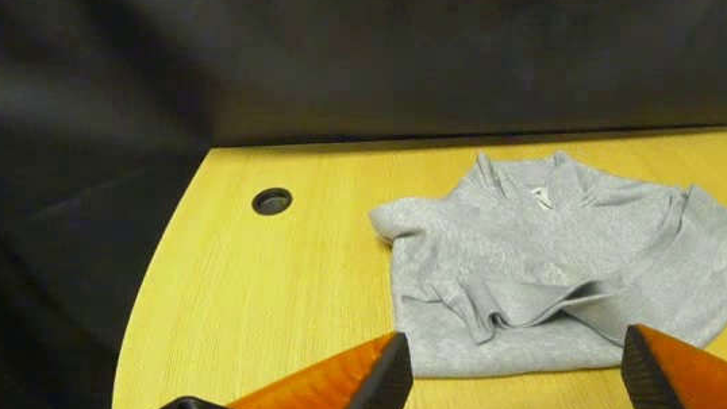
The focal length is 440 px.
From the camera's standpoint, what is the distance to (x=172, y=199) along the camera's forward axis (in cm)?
62.3

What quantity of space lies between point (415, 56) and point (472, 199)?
21.0 centimetres

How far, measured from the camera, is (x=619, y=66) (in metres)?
0.483

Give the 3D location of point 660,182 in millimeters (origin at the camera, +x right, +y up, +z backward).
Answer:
(387, 25, -473)

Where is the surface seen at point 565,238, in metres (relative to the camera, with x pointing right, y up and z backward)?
(0.212, -0.045, -0.424)

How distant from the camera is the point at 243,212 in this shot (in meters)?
0.518

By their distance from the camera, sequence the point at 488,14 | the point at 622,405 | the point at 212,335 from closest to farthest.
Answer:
the point at 622,405 < the point at 212,335 < the point at 488,14

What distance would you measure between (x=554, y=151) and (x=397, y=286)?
0.332 metres

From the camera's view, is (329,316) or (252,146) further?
(252,146)

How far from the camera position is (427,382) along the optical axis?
32.3 centimetres

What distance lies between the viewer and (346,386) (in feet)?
0.389

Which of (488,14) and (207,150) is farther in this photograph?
(207,150)

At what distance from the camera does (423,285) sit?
389 mm

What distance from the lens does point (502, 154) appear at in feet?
1.857

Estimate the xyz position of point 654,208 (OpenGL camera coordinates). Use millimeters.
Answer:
(335, -13, -421)

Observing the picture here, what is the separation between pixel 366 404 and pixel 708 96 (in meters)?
0.709

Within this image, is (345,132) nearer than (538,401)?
No

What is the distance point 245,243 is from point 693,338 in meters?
0.468

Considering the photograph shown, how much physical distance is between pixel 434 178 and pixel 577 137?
24.2 cm

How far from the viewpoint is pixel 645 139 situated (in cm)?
55.2

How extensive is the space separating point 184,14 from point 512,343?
54.0 cm

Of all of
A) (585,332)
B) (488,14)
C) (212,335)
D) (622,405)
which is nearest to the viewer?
(622,405)

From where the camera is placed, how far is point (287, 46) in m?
0.498
